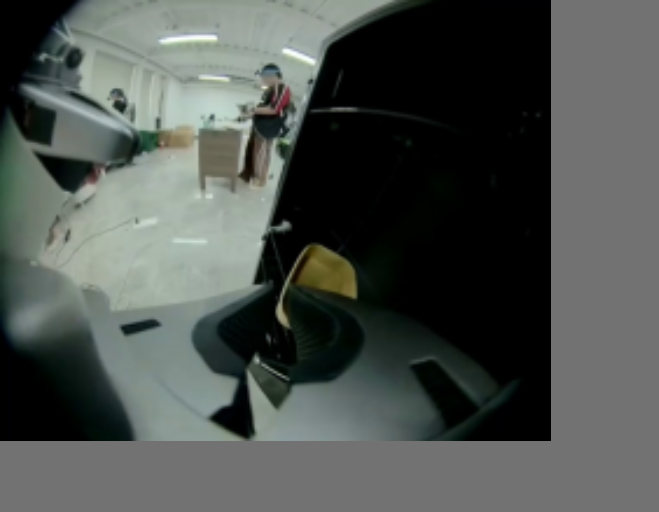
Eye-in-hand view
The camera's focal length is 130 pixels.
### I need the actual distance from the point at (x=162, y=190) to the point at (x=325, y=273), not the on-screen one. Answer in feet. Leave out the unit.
6.4

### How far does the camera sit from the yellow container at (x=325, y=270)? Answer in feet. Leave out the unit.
0.9

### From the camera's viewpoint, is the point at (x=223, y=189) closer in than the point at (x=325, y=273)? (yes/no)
no

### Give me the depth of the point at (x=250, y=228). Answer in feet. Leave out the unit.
4.0

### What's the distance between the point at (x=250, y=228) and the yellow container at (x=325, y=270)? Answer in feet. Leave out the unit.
3.3

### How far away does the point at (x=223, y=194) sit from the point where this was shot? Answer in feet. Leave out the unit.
5.1

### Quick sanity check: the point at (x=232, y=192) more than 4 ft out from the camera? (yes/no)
yes

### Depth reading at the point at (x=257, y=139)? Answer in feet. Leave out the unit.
4.6

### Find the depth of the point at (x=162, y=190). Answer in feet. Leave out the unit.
4.3

